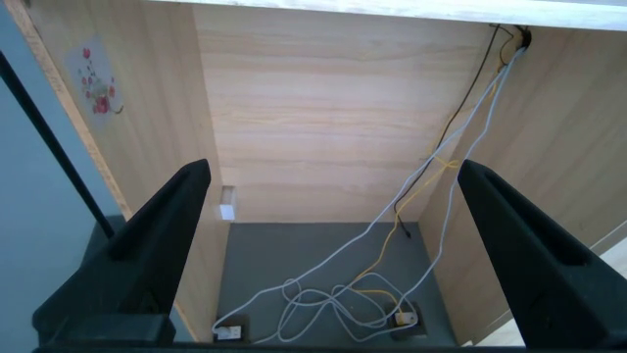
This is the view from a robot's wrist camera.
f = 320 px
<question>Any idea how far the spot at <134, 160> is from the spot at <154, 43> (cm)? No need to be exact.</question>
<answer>Around 18 cm.</answer>
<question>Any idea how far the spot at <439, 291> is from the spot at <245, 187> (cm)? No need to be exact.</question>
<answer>Around 71 cm.</answer>
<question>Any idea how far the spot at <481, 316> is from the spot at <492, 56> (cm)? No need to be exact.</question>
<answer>Around 66 cm.</answer>
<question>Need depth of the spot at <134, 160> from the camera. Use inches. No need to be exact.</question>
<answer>Its depth is about 17 in.</answer>
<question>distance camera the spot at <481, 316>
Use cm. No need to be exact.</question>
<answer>Roughly 89 cm.</answer>
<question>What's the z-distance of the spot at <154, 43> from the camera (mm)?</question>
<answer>Depth: 485 mm.</answer>
